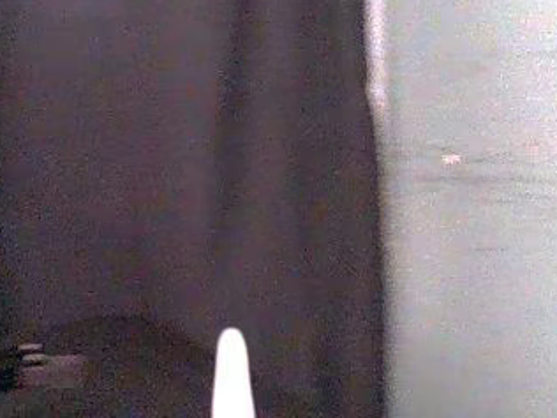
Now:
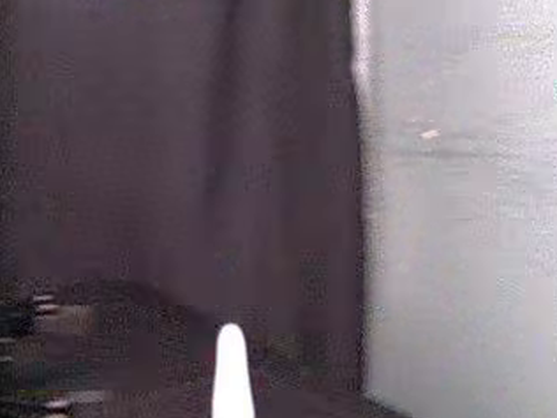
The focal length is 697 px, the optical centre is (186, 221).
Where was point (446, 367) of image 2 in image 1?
[473, 408]
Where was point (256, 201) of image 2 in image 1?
[267, 231]
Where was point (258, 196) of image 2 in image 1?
[269, 225]
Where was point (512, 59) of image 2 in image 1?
[539, 77]
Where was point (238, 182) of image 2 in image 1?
[248, 210]
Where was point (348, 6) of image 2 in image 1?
[362, 25]
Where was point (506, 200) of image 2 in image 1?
[536, 228]
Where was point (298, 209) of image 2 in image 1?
[312, 238]
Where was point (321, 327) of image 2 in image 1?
[338, 363]
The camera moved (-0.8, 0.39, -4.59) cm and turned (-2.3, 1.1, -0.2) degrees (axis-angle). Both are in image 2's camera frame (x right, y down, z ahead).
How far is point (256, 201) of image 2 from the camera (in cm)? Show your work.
Match in image 1: (267, 231)
Lens distortion: small
With the camera's turn undone = (267, 231) rotated by (2.3, -1.1, 0.2) degrees = (253, 203)
Parallax in x = 253 - 256 = -3 px, too small to triangulate
Depth ≈ 91.8 cm
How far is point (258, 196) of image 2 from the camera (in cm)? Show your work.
Match in image 1: (269, 225)
Lens distortion: small
With the camera's turn undone = (269, 225) rotated by (2.3, -1.1, 0.2) degrees = (256, 197)
Parallax in x = 256 - 258 = -2 px, too small to triangulate
Depth ≈ 91.7 cm
